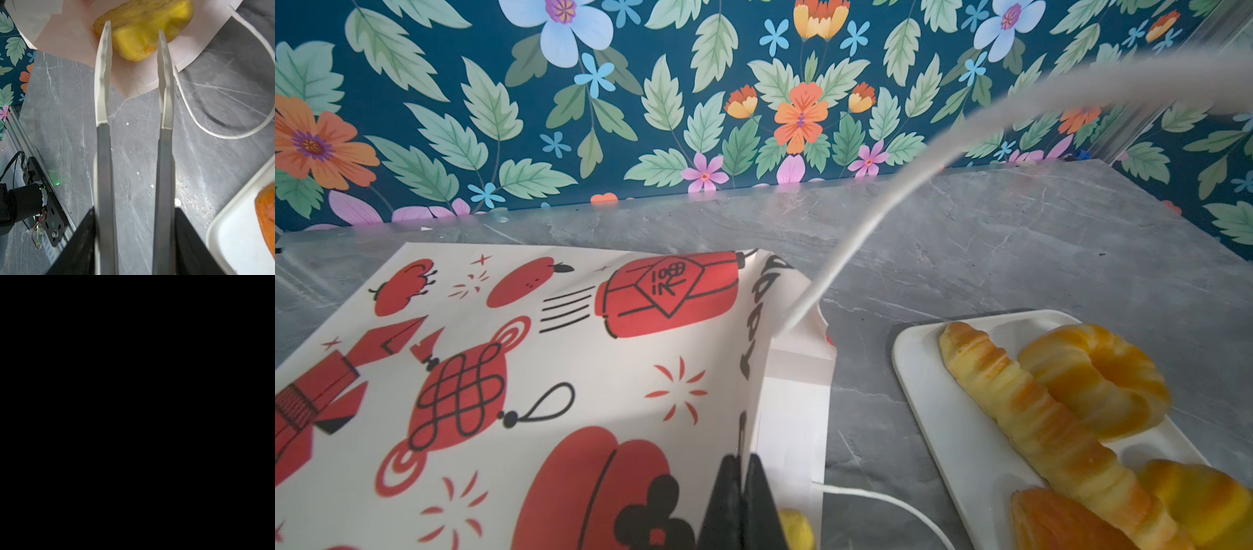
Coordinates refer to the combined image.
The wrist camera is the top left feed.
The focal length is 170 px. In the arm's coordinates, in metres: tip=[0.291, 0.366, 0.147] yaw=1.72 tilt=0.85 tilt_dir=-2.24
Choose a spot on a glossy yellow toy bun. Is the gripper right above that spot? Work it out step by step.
Glossy yellow toy bun: at (142, 7)
Going straight down, the gripper lands at: (132, 216)
Gap right in the image: about -0.028 m, after correcting for the viewing angle (in raw pixels, the point is right of the landing spot)
Gap up in the image: about 0.162 m
Image right, in the arm's axes = (cos(yaw), sin(yaw)) = (cos(1.72), sin(1.72)) = (-0.149, 0.989)
Image up, in the arm's axes = (-sin(yaw), cos(yaw)) = (-0.989, -0.149)
Move = gap right * image right + gap up * image up = -0.028 * (-0.149, 0.989) + 0.162 * (-0.989, -0.149) = (-0.156, -0.052) m
Target = tip + move = (0.291, 0.366) + (-0.156, -0.052) = (0.135, 0.314) m
Distance to move = sqrt((-0.156)^2 + (-0.052)^2) = 0.164 m
Lined up (within 0.02 m)? 0.164 >= 0.02, so no
